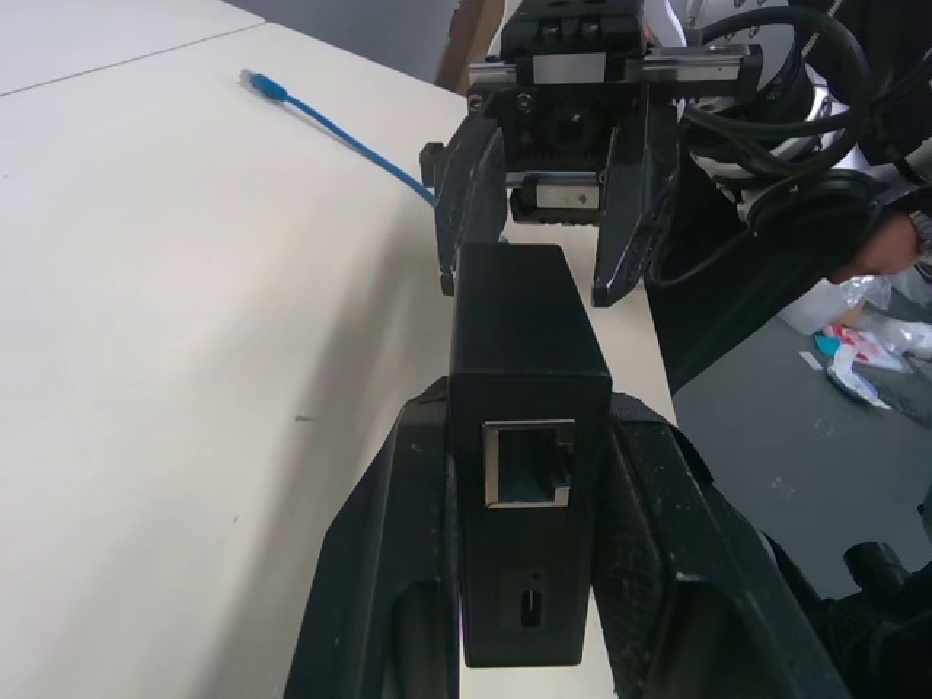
> Before the grasp: does the small black box seen at (529, 372) fit within a 30 mm grip aperture?
Yes.
> Work out how far the small black box seen at (529, 372) is from the camera's viewpoint.
Looks like 72 mm.
